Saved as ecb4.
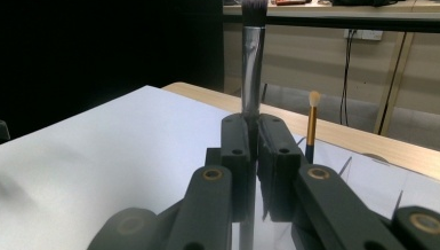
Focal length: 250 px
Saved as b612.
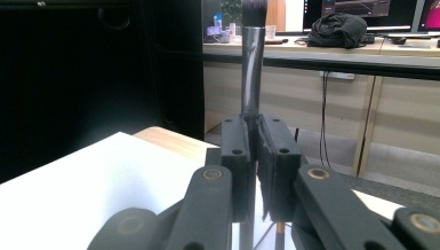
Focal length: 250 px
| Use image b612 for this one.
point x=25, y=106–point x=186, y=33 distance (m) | 0.821 |
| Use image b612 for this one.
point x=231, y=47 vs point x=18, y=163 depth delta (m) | 0.386 |
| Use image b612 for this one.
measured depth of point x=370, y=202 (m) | 0.383 |
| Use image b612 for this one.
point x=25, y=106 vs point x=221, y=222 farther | point x=25, y=106 |
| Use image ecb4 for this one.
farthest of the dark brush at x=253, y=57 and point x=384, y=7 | point x=384, y=7 |
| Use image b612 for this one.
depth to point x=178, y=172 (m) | 0.464 |
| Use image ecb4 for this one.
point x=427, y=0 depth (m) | 1.112 |
